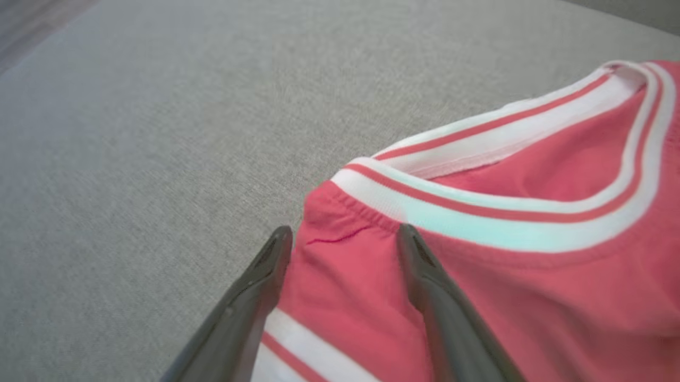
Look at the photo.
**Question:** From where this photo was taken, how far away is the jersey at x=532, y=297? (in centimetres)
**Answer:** 9cm

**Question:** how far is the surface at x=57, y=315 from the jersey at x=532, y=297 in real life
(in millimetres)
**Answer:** 217mm

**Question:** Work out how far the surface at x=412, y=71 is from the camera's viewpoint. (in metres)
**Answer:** 0.15m

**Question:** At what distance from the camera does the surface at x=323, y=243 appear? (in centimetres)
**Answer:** 11cm

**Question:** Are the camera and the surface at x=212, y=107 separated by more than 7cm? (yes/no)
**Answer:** yes

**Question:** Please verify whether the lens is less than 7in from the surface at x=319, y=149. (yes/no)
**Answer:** yes

